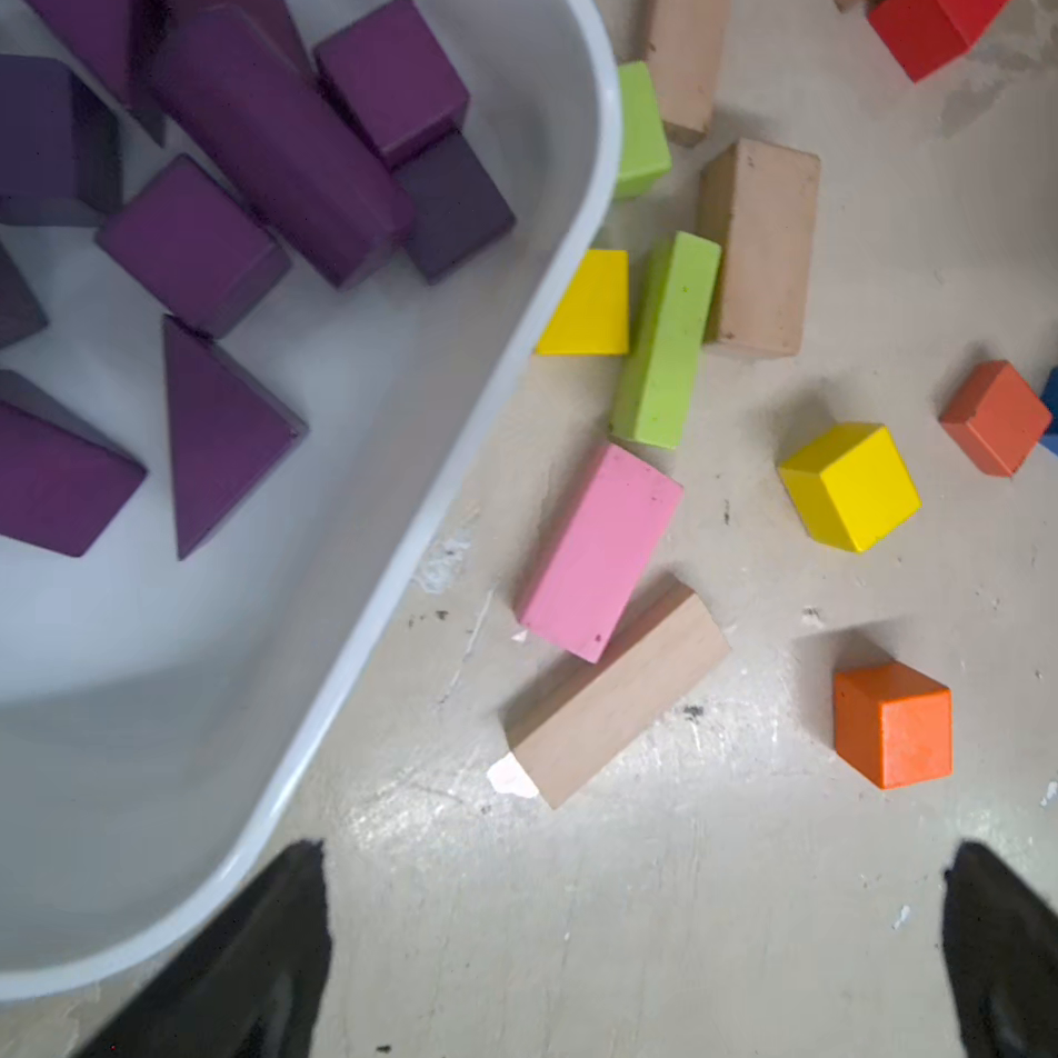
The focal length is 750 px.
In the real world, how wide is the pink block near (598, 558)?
2.9 centimetres
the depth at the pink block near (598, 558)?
23.1 centimetres
